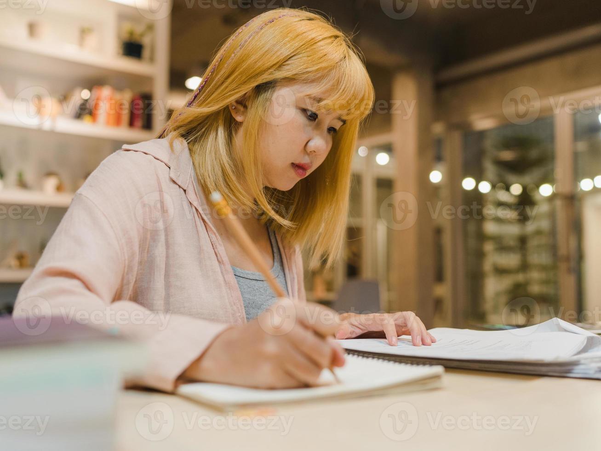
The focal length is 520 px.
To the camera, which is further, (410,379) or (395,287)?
(395,287)

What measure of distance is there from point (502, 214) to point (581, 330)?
4263 millimetres

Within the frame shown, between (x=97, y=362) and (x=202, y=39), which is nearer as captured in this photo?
(x=97, y=362)

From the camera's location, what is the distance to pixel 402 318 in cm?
98

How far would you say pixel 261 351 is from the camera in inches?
20.4

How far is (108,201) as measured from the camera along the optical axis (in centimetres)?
82

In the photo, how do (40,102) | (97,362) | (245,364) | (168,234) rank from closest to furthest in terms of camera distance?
(97,362) < (245,364) < (168,234) < (40,102)

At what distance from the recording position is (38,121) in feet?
9.18

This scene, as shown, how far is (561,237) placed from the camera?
435 cm

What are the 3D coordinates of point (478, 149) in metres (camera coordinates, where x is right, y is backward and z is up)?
(1.78, -5.21, 0.76)

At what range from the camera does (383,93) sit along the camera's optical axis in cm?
582

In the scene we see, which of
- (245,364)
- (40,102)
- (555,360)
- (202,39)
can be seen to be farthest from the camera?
(202,39)

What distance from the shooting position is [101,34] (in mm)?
3140

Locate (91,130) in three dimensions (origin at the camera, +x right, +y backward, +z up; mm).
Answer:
(-1161, -2928, 527)

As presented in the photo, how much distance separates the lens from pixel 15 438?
11.9 inches

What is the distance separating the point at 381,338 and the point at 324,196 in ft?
1.63

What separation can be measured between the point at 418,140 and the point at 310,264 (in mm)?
3896

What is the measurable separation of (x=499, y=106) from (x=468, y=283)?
1.74 metres

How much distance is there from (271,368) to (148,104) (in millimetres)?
2868

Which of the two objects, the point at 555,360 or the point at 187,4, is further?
the point at 187,4

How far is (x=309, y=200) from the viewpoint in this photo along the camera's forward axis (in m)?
1.41

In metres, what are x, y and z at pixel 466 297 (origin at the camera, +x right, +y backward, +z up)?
(1.65, -5.20, -0.72)

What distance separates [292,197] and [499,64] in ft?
13.2
